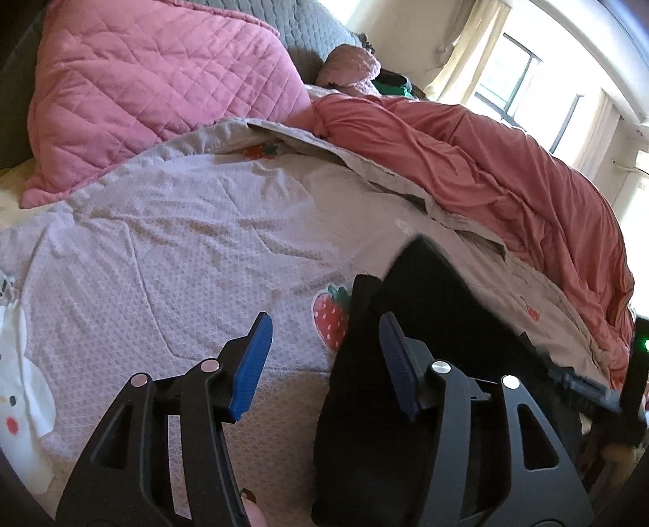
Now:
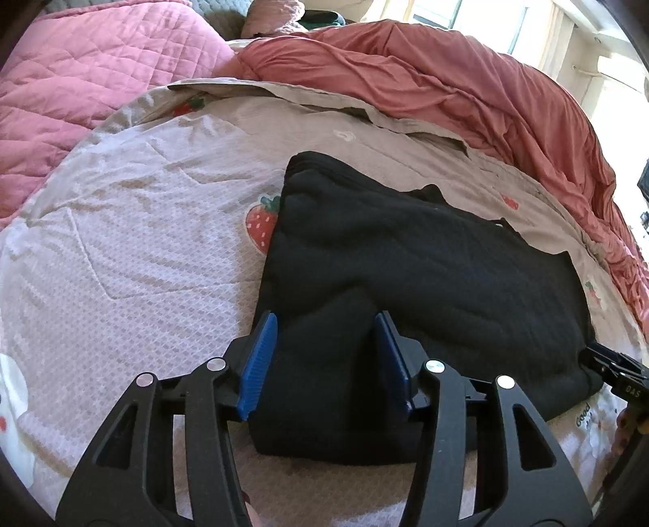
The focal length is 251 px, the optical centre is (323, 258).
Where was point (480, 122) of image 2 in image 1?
[522, 226]
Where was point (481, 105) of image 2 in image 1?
[527, 209]
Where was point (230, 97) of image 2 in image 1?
[304, 155]
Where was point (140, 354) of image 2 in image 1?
hidden
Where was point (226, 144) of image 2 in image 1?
[298, 212]
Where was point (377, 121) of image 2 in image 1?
[431, 212]
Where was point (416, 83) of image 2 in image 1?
[474, 179]
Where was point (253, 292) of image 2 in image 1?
[315, 383]
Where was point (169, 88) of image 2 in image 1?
[249, 126]
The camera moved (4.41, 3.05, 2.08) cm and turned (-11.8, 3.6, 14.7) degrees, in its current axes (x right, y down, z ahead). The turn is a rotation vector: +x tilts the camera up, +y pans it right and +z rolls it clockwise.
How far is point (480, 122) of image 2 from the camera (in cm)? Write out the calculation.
In image 1: (522, 226)
Lens distortion: too large to triangulate
Depth by eye: about 45.3 cm
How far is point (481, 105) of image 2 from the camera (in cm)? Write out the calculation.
In image 1: (527, 209)
Lens distortion: too large to triangulate
Depth by eye: about 42.2 cm
